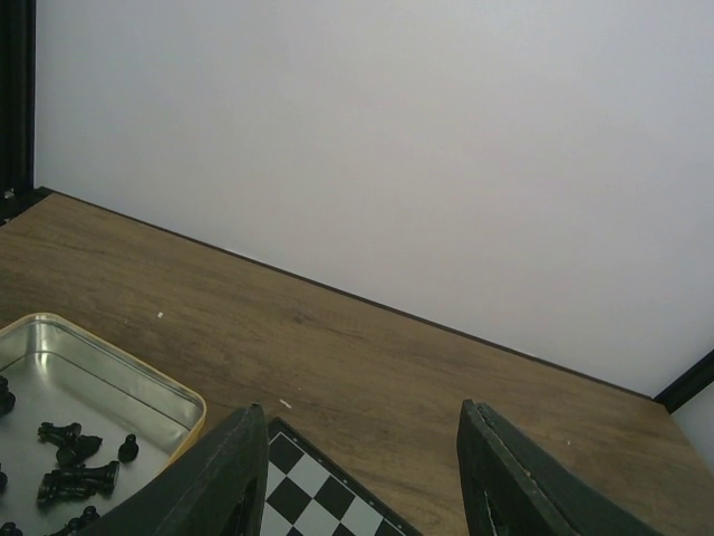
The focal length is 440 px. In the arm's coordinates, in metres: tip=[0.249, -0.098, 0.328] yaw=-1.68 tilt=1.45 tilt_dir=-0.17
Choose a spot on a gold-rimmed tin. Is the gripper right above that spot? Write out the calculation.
Gold-rimmed tin: at (123, 374)
Where the gripper would land: below the image
Offset right in the image ≈ -0.116 m
Offset up in the image ≈ 0.227 m
Image right, in the arm's axes = (cos(yaw), sin(yaw)) = (cos(-1.68), sin(-1.68)) = (-0.109, -0.994)
Image up, in the arm's axes = (-sin(yaw), cos(yaw)) = (0.994, -0.109)
Move = offset right × image right + offset up × image up = -0.116 × (-0.109, -0.994) + 0.227 × (0.994, -0.109) = (0.238, 0.091) m
Goal = tip + move = (0.249, -0.098) + (0.238, 0.091) = (0.487, -0.007) m
Length of the move = √(0.238² + 0.091²) = 0.255 m
Lined up (within 0.02 m)? 0.255 ≥ 0.02, so no
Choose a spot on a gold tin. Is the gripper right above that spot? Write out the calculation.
Gold tin: at (145, 385)
Where the gripper would land: below the image
Offset right in the image ≈ -0.093 m
Offset up in the image ≈ 0.219 m
Image right, in the arm's axes = (cos(yaw), sin(yaw)) = (cos(-1.68), sin(-1.68)) = (-0.109, -0.994)
Image up, in the arm's axes = (-sin(yaw), cos(yaw)) = (0.994, -0.109)
Move = offset right × image right + offset up × image up = -0.093 × (-0.109, -0.994) + 0.219 × (0.994, -0.109) = (0.228, 0.069) m
Goal = tip + move = (0.249, -0.098) + (0.228, 0.069) = (0.477, -0.029) m
Length of the move = √(0.228² + 0.069²) = 0.238 m
Lined up (within 0.02 m)? 0.238 ≥ 0.02, so no
